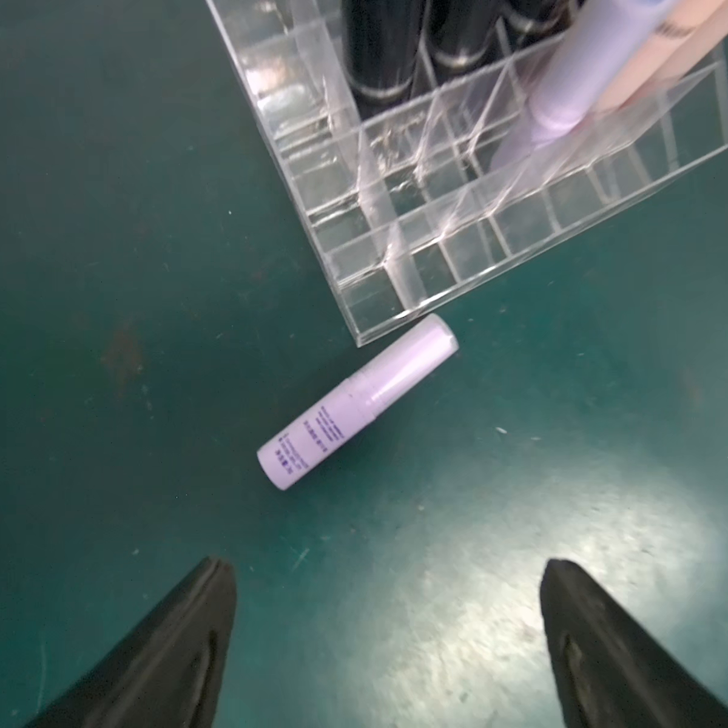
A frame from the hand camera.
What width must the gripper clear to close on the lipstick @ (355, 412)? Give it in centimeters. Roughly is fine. Roughly 2 centimeters.
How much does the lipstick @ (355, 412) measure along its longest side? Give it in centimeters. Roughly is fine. Roughly 8 centimeters.
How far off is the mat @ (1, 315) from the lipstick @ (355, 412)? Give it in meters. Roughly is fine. Roughly 0.13 meters.
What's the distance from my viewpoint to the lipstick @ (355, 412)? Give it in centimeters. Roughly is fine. Roughly 15 centimeters.
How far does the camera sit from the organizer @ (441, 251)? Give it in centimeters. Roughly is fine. Roughly 16 centimeters.
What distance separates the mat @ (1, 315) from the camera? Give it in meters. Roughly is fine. Roughly 0.15 meters.
